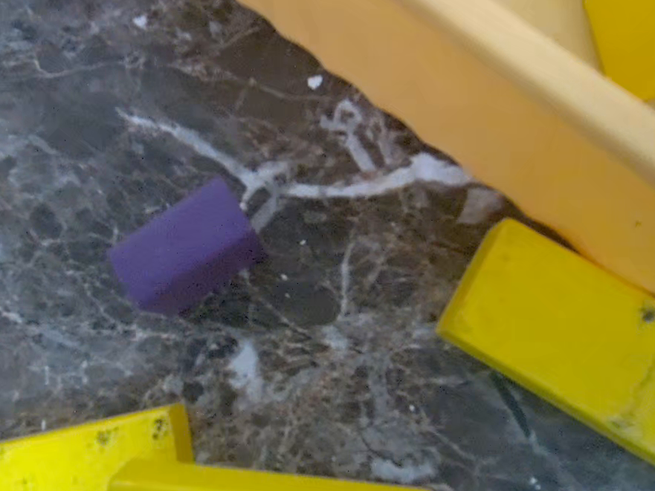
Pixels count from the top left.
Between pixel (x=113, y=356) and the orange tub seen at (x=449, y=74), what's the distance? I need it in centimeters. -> 10.4cm
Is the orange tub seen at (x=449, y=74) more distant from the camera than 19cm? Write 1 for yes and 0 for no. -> 0
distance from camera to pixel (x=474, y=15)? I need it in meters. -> 0.077m
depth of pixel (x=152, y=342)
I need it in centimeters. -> 13.1cm
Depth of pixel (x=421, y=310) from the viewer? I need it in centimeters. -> 13.5cm
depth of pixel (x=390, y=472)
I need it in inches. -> 5.0in
